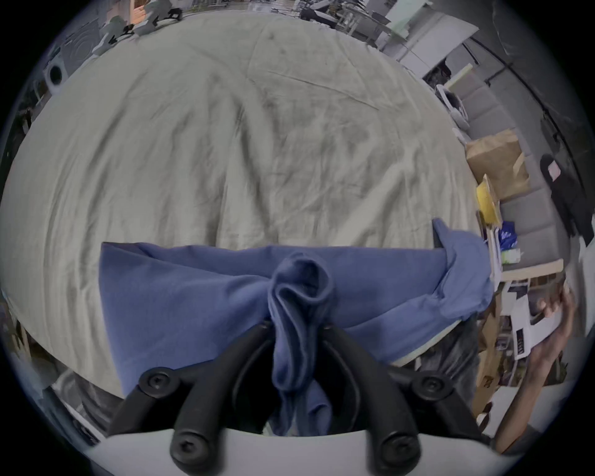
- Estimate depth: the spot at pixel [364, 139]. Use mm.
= 184
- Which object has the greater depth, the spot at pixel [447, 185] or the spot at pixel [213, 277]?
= spot at pixel [447, 185]
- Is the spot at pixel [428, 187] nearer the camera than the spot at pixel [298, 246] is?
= no
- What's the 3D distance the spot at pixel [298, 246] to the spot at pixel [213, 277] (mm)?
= 63
